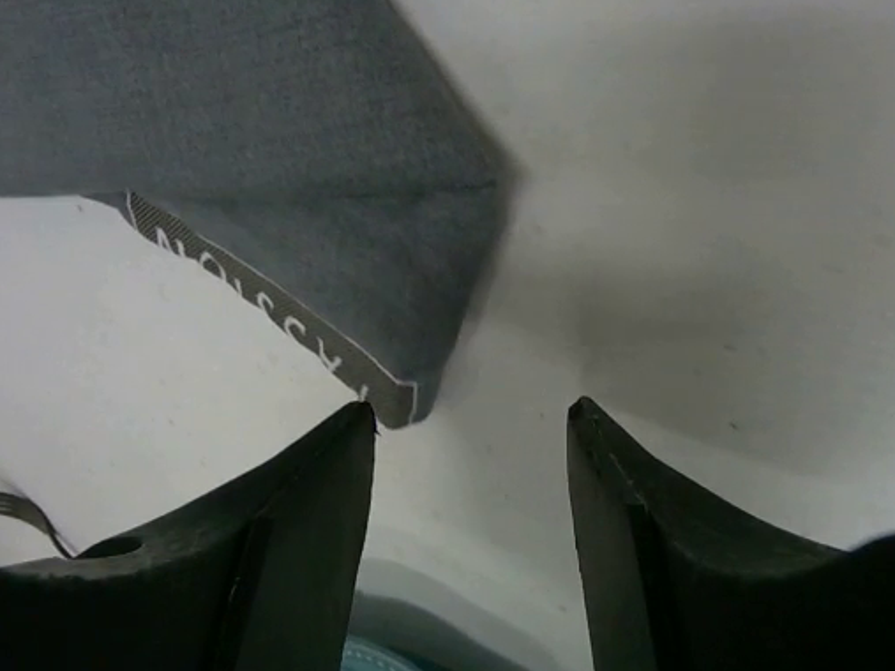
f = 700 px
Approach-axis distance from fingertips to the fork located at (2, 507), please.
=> 102 mm.
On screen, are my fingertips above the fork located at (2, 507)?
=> Yes.
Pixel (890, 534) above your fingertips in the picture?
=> No.
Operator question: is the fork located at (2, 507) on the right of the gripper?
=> No.
